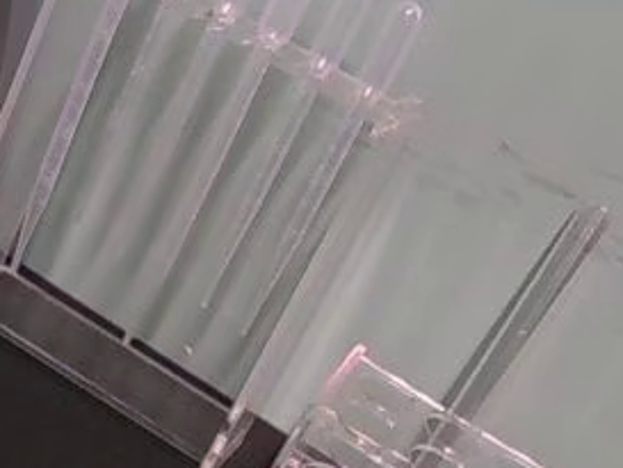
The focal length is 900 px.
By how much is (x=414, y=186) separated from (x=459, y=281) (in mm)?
50

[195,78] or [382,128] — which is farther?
[195,78]

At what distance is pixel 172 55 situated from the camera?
43.6cm

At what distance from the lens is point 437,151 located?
1.343 ft

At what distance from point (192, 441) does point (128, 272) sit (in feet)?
0.334

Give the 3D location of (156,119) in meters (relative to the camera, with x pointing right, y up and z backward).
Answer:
(-0.075, 0.055, -0.447)

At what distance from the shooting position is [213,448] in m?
0.393

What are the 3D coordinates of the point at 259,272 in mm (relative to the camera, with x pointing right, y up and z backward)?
(-25, -19, -445)

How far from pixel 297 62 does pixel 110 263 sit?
165 millimetres

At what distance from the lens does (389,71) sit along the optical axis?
365 millimetres

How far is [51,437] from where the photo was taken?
376mm

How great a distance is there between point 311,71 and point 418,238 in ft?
0.325

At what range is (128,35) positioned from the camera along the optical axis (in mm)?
435

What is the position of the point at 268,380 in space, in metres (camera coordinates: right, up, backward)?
(-0.021, -0.074, -0.457)

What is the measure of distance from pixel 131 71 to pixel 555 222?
0.215 m

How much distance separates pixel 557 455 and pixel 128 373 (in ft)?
0.686

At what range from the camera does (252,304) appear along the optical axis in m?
0.450

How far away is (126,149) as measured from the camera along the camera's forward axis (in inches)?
17.95

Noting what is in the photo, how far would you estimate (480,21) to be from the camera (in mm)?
392
